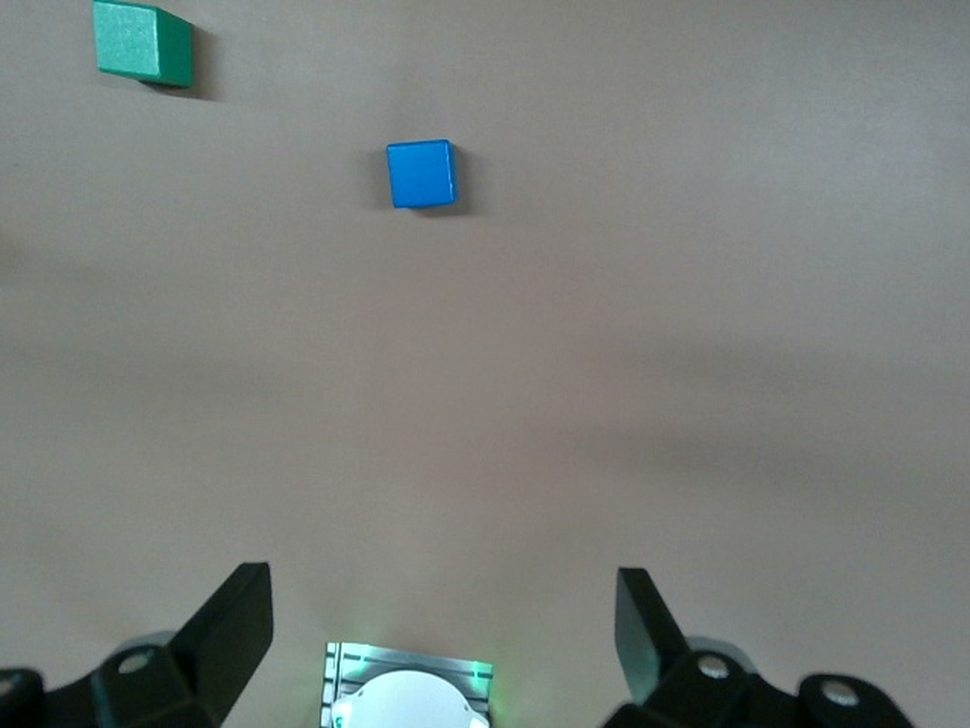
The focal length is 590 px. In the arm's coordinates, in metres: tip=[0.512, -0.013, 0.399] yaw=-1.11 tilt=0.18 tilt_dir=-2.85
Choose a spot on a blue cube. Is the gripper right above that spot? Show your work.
Blue cube: at (419, 166)
Going straight down, the gripper lands at: (485, 306)
Offset right in the picture ≈ -0.050 m
Offset up in the picture ≈ 0.123 m
Picture right, in the arm's axes = (cos(yaw), sin(yaw)) = (cos(-1.11), sin(-1.11)) = (0.445, -0.896)
Picture up, in the arm's axes = (-sin(yaw), cos(yaw)) = (0.896, 0.445)
Move = offset right × picture right + offset up × picture up = -0.050 × (0.445, -0.896) + 0.123 × (0.896, 0.445) = (0.088, 0.100) m
Target = tip + move = (0.512, -0.013) + (0.088, 0.100) = (0.600, 0.087) m
Length of the move = √(0.088² + 0.100²) = 0.133 m
Lined up (within 0.02 m)? 0.133 ≥ 0.02, so no
